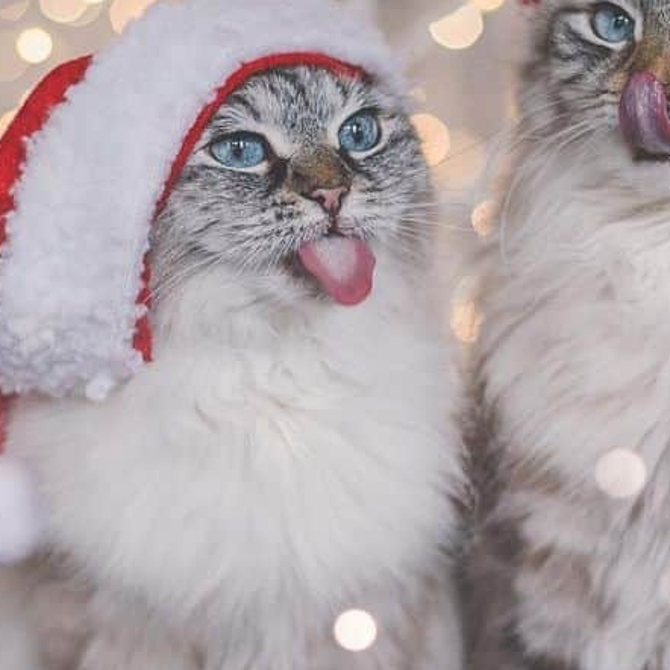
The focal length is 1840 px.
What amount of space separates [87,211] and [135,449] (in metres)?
0.11

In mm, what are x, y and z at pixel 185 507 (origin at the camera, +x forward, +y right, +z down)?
(800, -64, 74)

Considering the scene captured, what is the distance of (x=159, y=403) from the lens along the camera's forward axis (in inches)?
31.7

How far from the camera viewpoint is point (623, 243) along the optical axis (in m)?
0.80

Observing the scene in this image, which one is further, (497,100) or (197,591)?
(497,100)

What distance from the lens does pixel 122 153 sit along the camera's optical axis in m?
0.78

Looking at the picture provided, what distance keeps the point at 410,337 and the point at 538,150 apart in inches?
4.0

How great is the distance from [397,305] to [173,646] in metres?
0.18

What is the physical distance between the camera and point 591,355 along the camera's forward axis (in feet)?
2.61

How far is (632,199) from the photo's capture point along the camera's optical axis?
2.61 feet

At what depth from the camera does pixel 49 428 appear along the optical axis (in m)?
0.83

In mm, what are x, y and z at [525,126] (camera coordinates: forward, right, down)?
(836, 87, -96)

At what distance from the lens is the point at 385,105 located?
0.83 meters

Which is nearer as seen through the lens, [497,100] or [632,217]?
[632,217]

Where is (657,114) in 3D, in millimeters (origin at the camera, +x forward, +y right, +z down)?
(764, 136, -93)

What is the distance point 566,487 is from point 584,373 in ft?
0.17

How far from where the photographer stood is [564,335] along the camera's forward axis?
2.64 ft

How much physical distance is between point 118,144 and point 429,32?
817 millimetres

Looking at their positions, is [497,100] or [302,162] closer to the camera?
[302,162]

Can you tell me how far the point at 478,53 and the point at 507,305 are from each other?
60 cm

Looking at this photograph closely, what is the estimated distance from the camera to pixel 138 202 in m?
0.77
